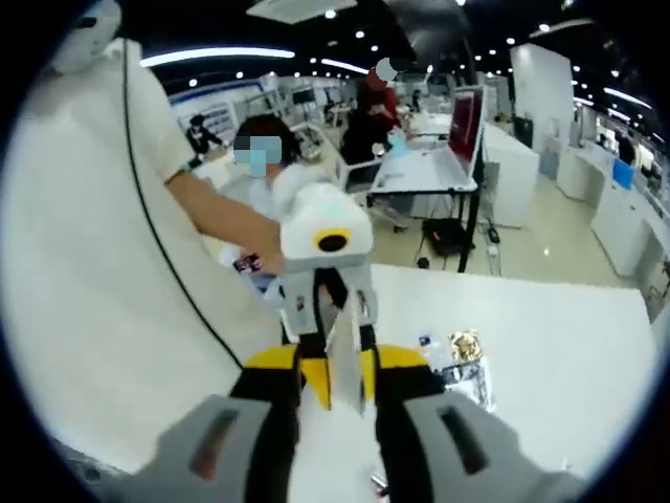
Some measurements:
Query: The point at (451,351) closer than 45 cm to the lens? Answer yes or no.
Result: Yes.
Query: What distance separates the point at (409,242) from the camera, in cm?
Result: Around 176.0 cm.
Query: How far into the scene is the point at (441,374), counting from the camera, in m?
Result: Around 0.303 m.
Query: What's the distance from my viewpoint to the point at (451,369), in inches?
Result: Around 11.9 in.
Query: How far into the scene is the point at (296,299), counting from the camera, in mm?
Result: Around 198 mm.
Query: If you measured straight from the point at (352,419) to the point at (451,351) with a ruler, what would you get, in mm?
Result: Around 215 mm.
